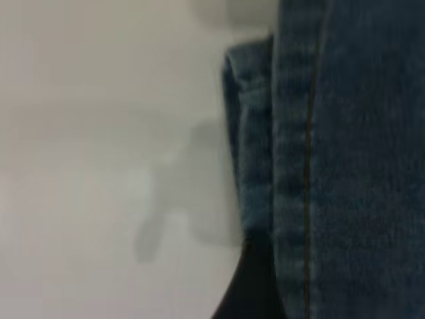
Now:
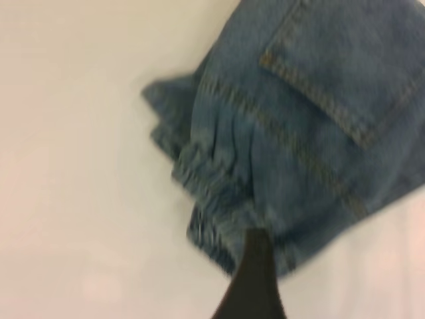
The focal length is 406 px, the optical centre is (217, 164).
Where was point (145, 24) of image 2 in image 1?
out of view
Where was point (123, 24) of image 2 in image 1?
out of view
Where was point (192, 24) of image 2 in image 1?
out of view
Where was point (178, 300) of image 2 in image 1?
out of view
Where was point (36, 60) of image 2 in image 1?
out of view
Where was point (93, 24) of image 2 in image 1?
out of view
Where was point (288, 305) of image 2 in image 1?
out of view
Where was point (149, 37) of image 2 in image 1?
out of view
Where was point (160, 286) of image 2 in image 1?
out of view
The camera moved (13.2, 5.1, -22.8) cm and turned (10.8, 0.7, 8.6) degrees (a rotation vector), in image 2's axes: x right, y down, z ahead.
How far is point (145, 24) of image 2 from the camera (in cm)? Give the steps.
Same point in image 1: out of view, so can't triangulate
Estimated depth ≈ 37.0 cm
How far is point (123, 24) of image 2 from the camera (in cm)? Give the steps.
Same point in image 1: out of view, so can't triangulate
Estimated depth ≈ 37.1 cm
